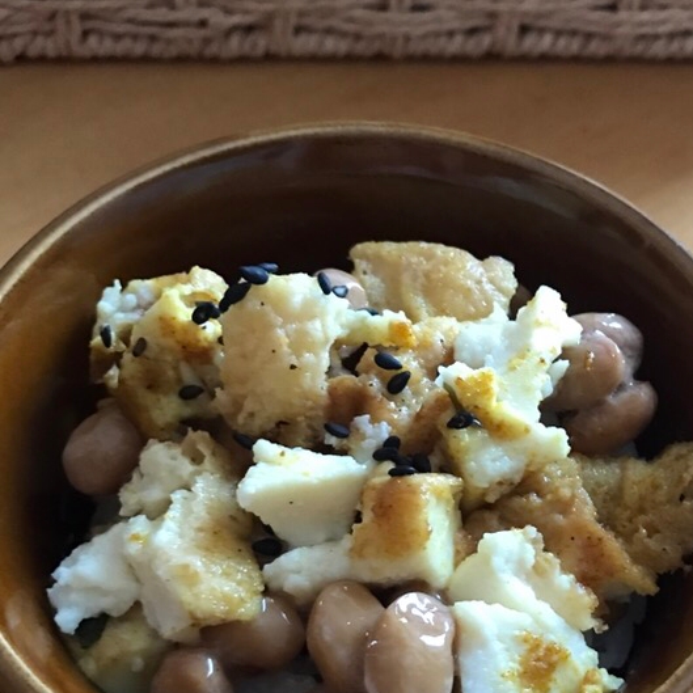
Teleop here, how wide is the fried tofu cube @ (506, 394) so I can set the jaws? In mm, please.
Around 17 millimetres.
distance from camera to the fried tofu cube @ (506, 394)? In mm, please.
Around 217 millimetres.
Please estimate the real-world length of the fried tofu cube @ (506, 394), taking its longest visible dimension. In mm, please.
Around 28 millimetres.
